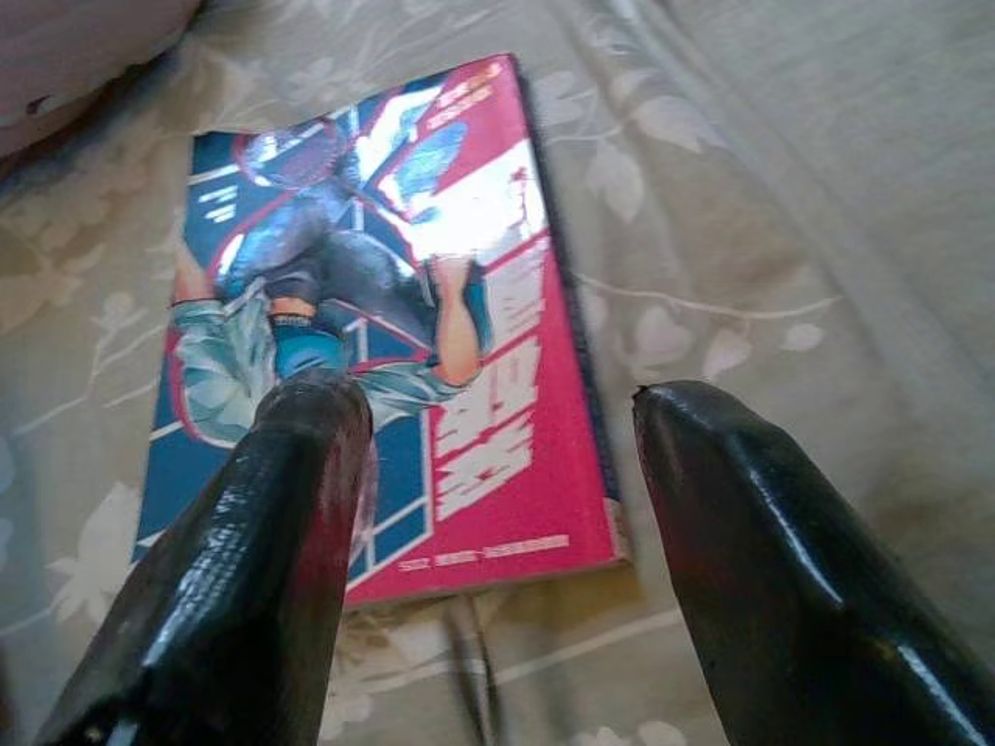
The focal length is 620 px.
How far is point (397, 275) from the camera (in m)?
0.221
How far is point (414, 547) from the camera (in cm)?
17.6
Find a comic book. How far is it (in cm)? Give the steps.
Location: (367, 240)
Edges: (159, 393), (571, 305)
Size in pixels = sqrt((571 - 159)**2 + (393 - 305)**2) = 421 px
Actual size ~ 14.7 cm
Distance = focal length * actual size / size in pixels = 620 * 14.7 / 421 = 21.6 cm
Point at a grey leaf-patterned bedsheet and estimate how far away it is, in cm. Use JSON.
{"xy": [771, 179], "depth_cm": 19.7}
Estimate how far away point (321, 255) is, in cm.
23.5
